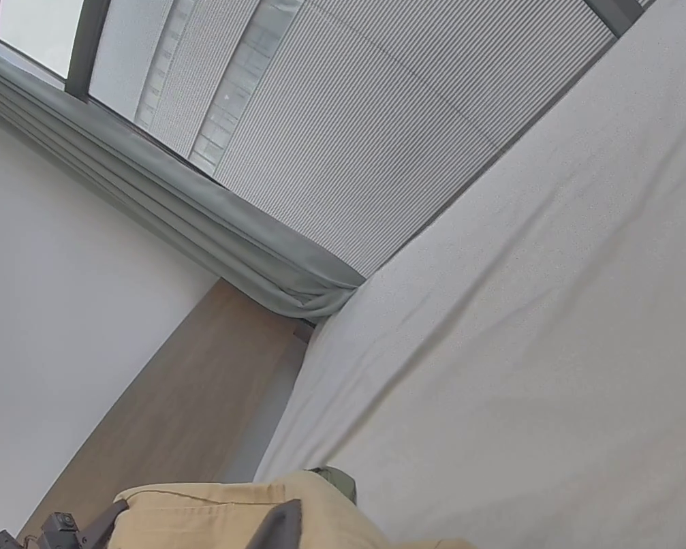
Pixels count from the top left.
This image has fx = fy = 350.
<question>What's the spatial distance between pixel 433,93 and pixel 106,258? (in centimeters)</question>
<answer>about 136 centimeters</answer>
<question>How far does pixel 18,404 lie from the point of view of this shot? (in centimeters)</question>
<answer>about 74 centimeters</answer>
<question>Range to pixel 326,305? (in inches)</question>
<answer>about 56 inches</answer>
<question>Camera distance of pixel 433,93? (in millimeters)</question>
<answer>about 1098 millimeters</answer>
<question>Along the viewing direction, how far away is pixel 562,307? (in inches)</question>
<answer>about 17 inches</answer>
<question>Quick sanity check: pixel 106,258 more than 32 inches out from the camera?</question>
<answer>yes</answer>
